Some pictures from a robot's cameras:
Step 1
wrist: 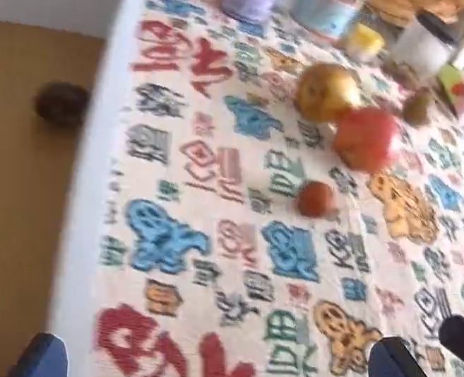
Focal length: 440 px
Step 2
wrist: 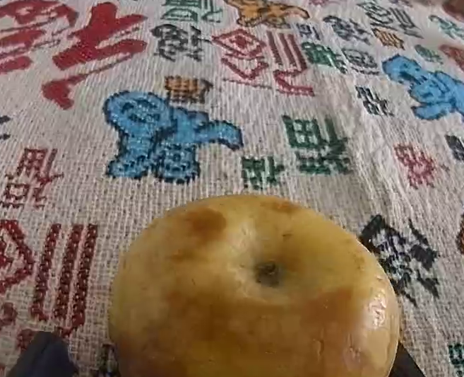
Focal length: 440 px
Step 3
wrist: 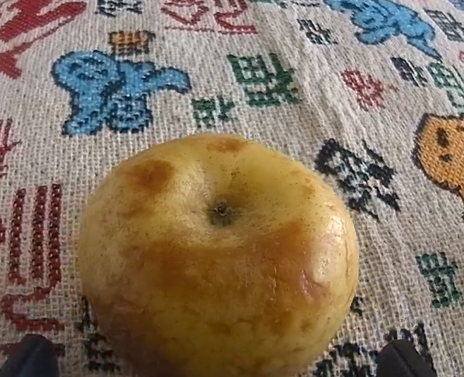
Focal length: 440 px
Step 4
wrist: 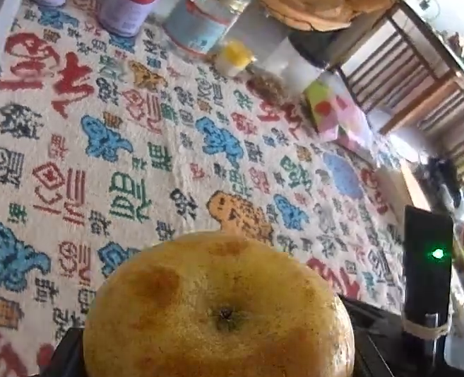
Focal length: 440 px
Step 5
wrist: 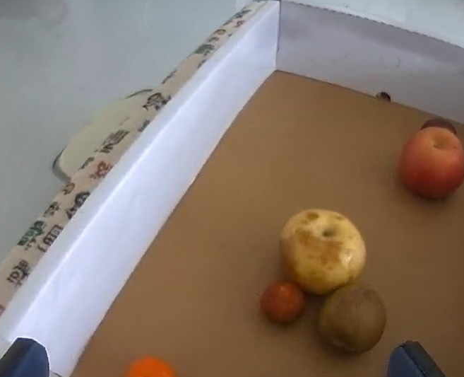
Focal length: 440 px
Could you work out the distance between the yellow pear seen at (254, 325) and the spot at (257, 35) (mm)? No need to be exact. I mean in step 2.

215

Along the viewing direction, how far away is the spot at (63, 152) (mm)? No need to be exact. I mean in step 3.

154

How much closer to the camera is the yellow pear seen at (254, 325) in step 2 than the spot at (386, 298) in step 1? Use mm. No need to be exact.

261

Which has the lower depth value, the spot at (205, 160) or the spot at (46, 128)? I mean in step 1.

spot at (46, 128)

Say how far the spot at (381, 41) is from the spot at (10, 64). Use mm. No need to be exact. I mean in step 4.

2436

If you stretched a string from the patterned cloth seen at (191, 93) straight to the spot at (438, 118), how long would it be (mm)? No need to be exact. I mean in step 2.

135

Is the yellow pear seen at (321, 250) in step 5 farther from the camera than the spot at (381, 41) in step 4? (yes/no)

no

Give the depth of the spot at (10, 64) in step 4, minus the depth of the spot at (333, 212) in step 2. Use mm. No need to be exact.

254

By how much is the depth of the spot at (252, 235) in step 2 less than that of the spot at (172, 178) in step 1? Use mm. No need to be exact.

241

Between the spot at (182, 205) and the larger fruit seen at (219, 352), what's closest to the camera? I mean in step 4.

larger fruit seen at (219, 352)

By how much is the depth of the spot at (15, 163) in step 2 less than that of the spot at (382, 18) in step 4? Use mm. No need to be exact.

2270

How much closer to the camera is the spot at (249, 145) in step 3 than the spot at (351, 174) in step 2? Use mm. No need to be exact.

76

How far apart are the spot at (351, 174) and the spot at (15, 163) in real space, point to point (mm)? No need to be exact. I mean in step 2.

138

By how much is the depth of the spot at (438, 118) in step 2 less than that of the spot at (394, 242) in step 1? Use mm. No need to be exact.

163

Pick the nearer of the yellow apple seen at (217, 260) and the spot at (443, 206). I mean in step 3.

yellow apple seen at (217, 260)

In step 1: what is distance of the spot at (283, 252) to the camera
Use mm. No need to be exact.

327

